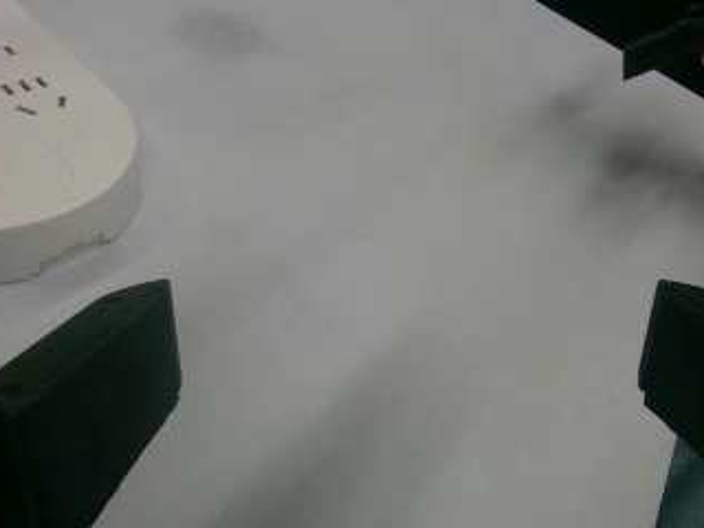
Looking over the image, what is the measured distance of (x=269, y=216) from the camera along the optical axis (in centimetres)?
23.4

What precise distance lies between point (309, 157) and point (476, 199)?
0.338ft

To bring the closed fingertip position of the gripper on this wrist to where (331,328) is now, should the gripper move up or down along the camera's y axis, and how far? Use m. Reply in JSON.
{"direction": "down", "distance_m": 0.020}

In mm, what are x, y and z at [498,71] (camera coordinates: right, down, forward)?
(123, -161, 396)

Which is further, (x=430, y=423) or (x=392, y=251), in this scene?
(x=392, y=251)

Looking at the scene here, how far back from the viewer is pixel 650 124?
41.9 centimetres

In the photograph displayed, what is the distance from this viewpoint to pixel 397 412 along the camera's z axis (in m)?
0.190

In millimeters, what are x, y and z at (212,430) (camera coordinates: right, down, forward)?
(-49, 58, 168)

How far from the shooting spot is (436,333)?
8.60 inches

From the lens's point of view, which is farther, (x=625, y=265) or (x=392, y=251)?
(x=625, y=265)

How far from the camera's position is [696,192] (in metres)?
0.369

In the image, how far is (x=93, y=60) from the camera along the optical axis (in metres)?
0.265

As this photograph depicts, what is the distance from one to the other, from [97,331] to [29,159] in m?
0.140

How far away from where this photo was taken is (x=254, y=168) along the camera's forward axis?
0.250 meters

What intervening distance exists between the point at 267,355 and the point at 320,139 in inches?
5.55

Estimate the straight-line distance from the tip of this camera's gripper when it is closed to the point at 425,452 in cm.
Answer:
9.7

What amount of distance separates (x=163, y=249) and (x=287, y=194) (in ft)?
0.224

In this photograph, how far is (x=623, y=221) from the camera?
0.317 metres

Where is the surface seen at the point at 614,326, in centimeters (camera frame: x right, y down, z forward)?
(14.2, 3.4, 25.3)

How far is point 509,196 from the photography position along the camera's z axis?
0.974 ft

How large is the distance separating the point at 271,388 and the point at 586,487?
13.4 centimetres

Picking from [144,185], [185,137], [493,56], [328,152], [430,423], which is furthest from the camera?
[493,56]

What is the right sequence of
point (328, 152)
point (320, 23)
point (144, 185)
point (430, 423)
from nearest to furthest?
1. point (430, 423)
2. point (144, 185)
3. point (328, 152)
4. point (320, 23)

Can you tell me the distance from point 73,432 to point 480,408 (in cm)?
17.1

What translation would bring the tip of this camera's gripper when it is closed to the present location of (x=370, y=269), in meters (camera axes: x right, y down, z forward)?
(-0.004, -0.005, 0.118)

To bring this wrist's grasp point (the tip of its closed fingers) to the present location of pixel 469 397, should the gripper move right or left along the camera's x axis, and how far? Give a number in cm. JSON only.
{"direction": "right", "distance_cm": 3.8}

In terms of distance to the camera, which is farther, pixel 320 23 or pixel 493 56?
pixel 493 56
